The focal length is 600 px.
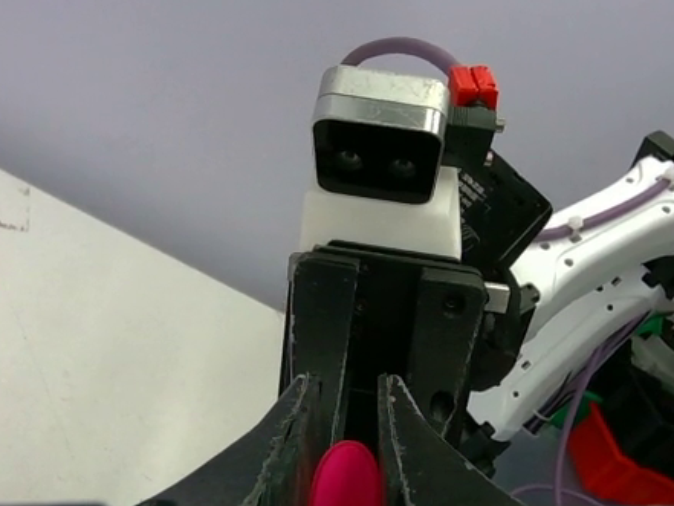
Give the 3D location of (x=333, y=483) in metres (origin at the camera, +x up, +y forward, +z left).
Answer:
(-0.047, 0.120, 0.001)

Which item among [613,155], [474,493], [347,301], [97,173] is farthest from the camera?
[97,173]

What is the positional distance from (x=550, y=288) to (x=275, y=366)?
400mm

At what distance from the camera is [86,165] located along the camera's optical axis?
77.2cm

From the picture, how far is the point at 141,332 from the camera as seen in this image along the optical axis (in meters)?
0.62

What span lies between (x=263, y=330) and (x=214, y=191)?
0.19 m

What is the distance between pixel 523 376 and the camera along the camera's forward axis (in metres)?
0.48

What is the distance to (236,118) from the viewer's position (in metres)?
0.74

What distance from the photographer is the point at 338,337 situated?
194 mm

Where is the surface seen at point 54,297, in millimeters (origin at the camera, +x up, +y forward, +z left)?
(-44, 599, 273)

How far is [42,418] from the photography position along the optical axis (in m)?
0.48

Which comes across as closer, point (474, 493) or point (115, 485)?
point (474, 493)

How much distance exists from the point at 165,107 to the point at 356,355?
0.60m

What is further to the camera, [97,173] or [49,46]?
[97,173]

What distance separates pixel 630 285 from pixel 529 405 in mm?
130

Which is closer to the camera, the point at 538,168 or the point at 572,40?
the point at 572,40

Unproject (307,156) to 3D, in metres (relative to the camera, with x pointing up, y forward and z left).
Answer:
(0.119, 0.755, 0.035)

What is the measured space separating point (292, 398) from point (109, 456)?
426mm

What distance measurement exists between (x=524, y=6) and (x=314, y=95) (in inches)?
10.23

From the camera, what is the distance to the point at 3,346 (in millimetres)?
521

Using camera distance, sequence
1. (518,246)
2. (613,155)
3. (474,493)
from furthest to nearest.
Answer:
(613,155) > (518,246) > (474,493)

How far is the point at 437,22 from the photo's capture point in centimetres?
67.5

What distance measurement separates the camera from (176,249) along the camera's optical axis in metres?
0.82
